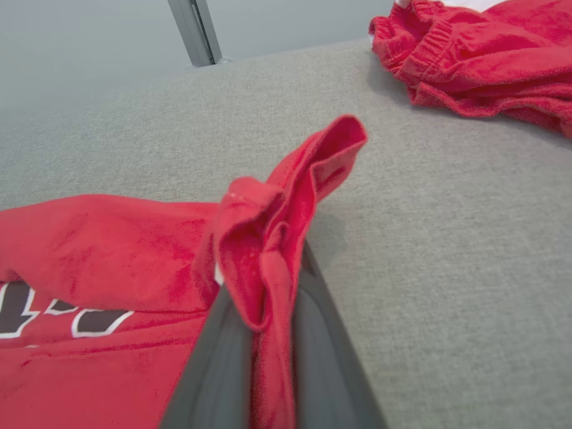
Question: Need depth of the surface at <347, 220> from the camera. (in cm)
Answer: 16.6cm

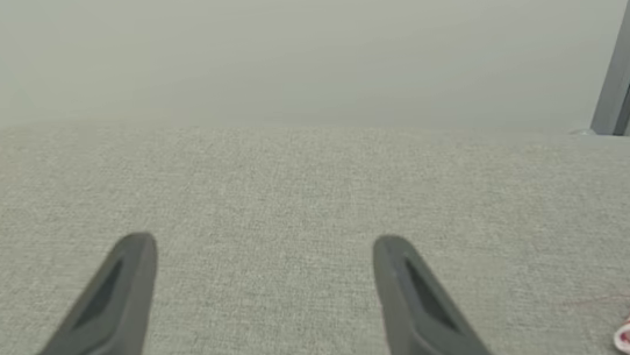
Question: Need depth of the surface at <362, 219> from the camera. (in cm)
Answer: 30.6cm

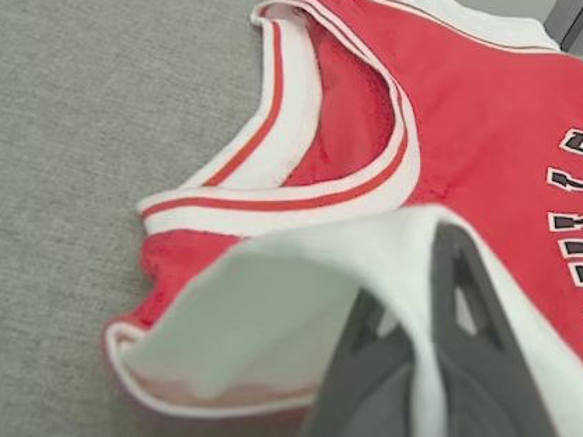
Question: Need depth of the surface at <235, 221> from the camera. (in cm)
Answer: 21.4cm

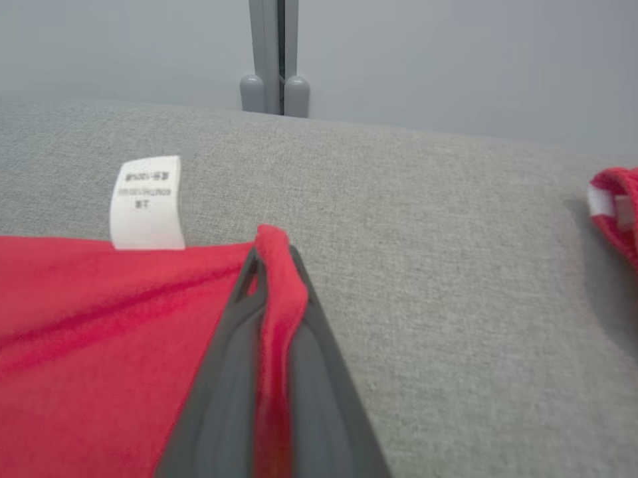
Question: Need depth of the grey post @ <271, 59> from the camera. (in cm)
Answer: 48.2cm

